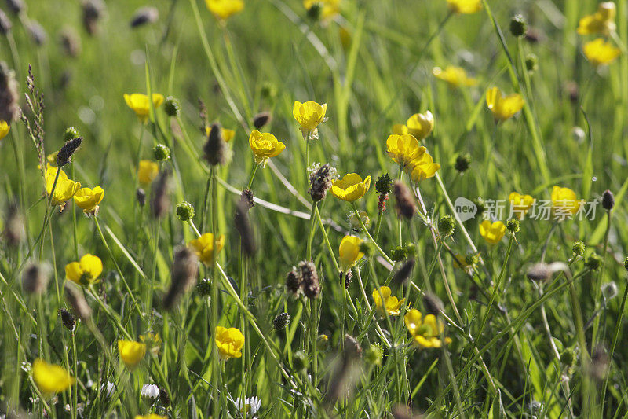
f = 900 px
Which is closer to the camera if you compare the seed pod located at 181,276 and the yellow buttercup flower located at 425,329?

the seed pod

How far would I have to move to get from the surface at 425,328 to the seed pod located at 181,276 in a straight line? Roughly is fine.

12 cm

please estimate depth for the surface at 425,328
Roughly is fine.

42 cm

